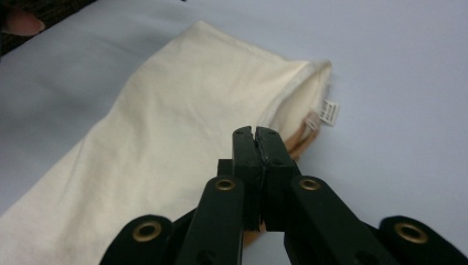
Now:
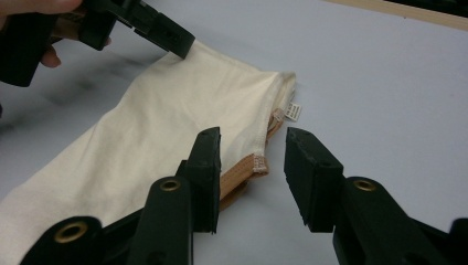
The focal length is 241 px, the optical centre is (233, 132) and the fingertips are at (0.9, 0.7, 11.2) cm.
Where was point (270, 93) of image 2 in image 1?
[299, 88]
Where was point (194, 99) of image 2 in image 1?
[203, 99]
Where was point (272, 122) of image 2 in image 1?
[304, 130]
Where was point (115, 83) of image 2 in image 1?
[105, 83]
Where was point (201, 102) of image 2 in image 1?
[212, 101]
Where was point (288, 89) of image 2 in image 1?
[322, 84]
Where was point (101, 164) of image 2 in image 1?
[91, 192]
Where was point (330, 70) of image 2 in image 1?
[374, 55]
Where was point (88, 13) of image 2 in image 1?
out of view
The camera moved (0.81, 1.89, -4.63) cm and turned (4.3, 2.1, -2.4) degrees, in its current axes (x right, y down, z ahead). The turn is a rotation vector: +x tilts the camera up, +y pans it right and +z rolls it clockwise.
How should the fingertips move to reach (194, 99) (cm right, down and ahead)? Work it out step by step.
Same point in image 1: (203, 99)
Lens distortion: small
Without the rotation = (203, 99) rotated by (-4.3, -2.1, 2.4) degrees = (195, 116)
Shift in y = 116 − 99 = 17 px
Pixels from centre = 116 − 132 = -16 px
Depth = (focal length × move down − pixels from centre × move ahead) / shift = (241 × 1.89 − (-16) × (-4.63)) / 17 = (455.49 − 74.08) / 17 = 381.41 / 17 = 22.4 cm
Right of the camera = (x − centre x) × depth / focal length = (194 − 233) × 22.4 / 241 = -3.6 cm
Down from the camera = (y − centre y) × depth / focal length = (99 − 132) × 22.4 / 241 = -3.1 cm
Offset = (right, down, depth) − fingertips = (-3.6, -3.1, 22.4) − (0.9, 0.7, 11.2) = (-4.5, -3.8, 11.2) cm
Between the fingers? no
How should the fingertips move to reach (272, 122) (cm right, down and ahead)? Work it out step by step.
Same point in image 1: (304, 130)
Lens distortion: small
Without the rotation = (304, 130) rotated by (-4.3, -2.1, 2.4) degrees = (294, 151)
Shift in y = 151 − 122 = 29 px
Pixels from centre = 151 − 132 = 19 px
Depth = (focal length × move down − pixels from centre × move ahead) / shift = (241 × 1.89 − 19 × (-4.63)) / 29 = (455.49 − (-87.97)) / 29 = 543.46 / 29 = 18.7 cm
Right of the camera = (x − centre x) × depth / focal length = (272 − 233) × 18.7 / 241 = 3.0 cm
Down from the camera = (y − centre y) × depth / focal length = (122 − 132) × 18.7 / 241 = -0.8 cm
Offset = (right, down, depth) − fingertips = (3.0, -0.8, 18.7) − (0.9, 0.7, 11.2) = (2.1, -1.5, 7.5) cm
Between the fingers? no
